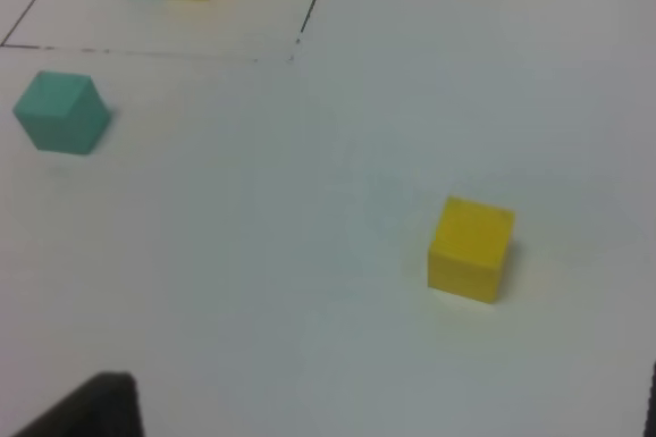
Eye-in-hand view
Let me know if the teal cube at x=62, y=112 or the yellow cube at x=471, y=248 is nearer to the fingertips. The yellow cube.
